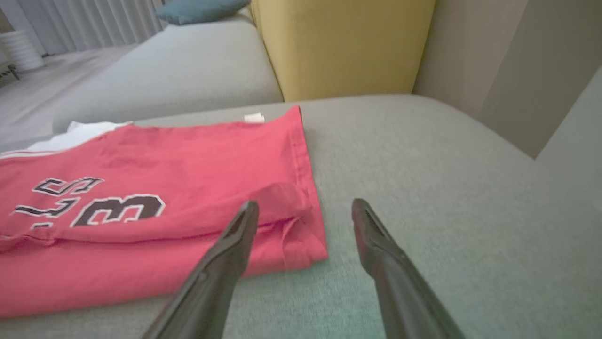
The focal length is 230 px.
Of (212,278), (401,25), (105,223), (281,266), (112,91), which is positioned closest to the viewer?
(212,278)

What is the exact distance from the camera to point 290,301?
0.512ft

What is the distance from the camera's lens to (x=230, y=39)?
0.90m

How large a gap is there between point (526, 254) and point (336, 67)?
443 millimetres

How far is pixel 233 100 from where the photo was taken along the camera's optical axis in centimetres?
54.4

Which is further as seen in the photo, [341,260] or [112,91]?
[112,91]

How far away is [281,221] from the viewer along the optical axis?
0.588 feet

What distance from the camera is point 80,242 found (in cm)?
17.6

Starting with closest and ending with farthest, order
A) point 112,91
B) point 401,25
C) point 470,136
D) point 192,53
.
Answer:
point 470,136 → point 401,25 → point 112,91 → point 192,53

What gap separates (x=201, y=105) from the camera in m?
0.53

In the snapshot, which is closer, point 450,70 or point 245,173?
point 245,173

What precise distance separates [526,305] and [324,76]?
478 millimetres

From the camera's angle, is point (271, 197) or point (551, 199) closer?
point (271, 197)

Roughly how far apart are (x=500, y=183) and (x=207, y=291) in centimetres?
29.1

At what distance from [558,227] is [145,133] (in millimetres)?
442

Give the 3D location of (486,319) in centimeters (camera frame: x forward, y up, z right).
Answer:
(14.7, -8.7, 12.2)

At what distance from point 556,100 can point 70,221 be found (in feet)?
2.60

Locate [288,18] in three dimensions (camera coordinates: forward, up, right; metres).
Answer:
(0.442, 0.330, -0.025)

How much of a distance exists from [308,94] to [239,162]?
0.34 m

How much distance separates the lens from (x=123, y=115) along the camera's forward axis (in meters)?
0.51

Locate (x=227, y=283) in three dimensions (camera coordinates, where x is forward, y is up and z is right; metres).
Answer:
(0.074, -0.031, -0.024)

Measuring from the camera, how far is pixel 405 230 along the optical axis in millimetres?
192

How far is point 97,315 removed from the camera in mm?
149
